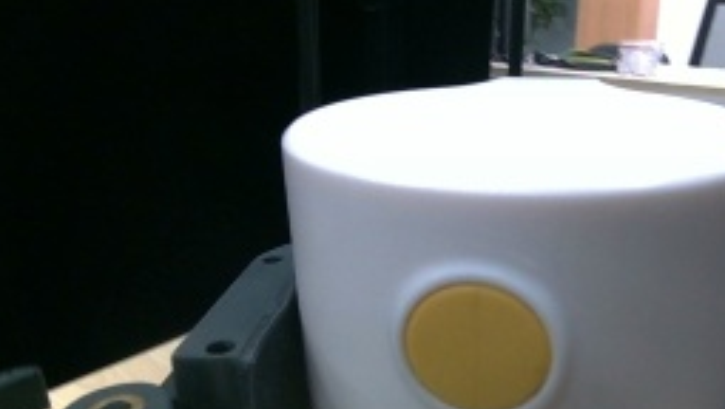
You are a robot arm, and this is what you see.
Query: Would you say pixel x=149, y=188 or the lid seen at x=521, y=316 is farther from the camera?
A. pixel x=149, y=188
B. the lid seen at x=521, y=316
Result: A
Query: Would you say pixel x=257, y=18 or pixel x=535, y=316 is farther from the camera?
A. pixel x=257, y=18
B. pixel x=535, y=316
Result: A
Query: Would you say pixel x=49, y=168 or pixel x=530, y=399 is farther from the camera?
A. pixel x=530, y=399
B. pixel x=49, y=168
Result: B
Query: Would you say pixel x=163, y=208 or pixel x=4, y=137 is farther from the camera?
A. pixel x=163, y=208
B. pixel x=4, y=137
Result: A
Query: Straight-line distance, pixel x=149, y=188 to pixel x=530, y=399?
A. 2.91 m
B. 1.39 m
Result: B
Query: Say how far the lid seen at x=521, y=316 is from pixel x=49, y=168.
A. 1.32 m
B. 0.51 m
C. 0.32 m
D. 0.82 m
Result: A
